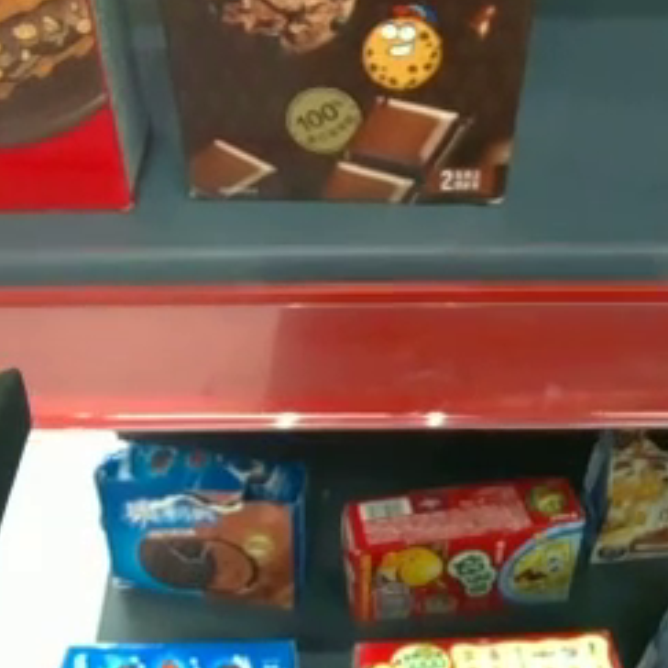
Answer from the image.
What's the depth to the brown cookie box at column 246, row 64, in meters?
0.220

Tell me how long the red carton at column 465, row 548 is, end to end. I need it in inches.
5.9

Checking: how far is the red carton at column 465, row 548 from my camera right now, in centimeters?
56.1

